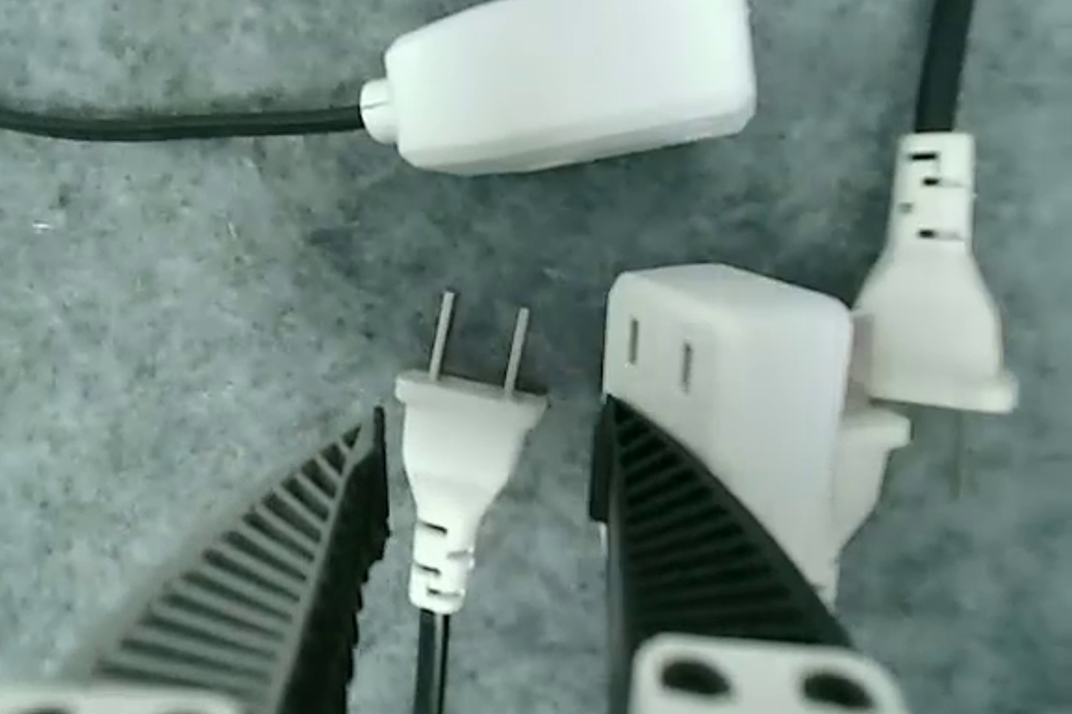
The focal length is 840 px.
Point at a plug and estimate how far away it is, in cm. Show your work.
Pixel: (926, 312)
Endpoints: (935, 134), (935, 405)
Span in pixels = 405 − 134 = 271 px
Physical span ≈ 4.0 cm
Distance from the camera = focal length × physical span / span in pixels = 840 × 4.0 / 271 = 12.4 cm
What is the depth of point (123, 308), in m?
0.157
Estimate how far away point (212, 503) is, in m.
0.157
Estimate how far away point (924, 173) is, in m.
0.123
